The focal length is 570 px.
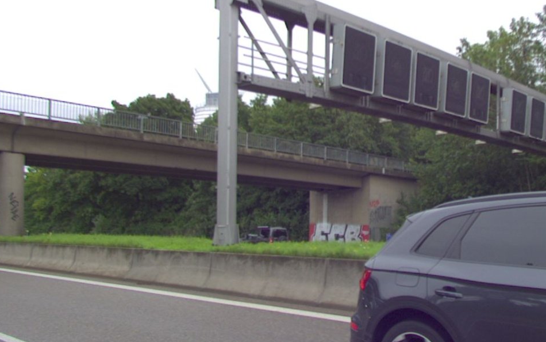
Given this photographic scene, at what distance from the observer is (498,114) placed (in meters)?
24.1

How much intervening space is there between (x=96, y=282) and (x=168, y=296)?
3.95 meters

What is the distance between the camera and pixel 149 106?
80833mm

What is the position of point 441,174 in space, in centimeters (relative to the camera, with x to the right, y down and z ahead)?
(1251, 25, 4131)

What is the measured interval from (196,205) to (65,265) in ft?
162

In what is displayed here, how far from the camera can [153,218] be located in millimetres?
77903

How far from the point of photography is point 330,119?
62.6 metres

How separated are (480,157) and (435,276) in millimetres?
35241

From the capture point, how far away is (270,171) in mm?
40035

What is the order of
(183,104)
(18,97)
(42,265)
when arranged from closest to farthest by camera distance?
(42,265) → (18,97) → (183,104)

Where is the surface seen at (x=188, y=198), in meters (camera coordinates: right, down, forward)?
(-11.00, 3.64, 78.30)

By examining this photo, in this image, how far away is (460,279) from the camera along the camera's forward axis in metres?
3.87

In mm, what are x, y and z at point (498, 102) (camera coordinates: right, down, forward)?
(9833, -2951, 24260)

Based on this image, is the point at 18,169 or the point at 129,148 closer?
the point at 18,169

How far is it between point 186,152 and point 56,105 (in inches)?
308

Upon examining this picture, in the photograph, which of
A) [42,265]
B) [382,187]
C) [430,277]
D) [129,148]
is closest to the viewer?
[430,277]

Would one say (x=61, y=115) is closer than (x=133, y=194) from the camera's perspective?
Yes

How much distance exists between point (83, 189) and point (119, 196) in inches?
223

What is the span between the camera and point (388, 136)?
59803 mm

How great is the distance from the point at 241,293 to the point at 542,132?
2038cm

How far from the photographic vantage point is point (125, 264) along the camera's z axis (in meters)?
15.3

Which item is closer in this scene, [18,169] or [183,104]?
[18,169]

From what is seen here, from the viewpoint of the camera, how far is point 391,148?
5732 centimetres
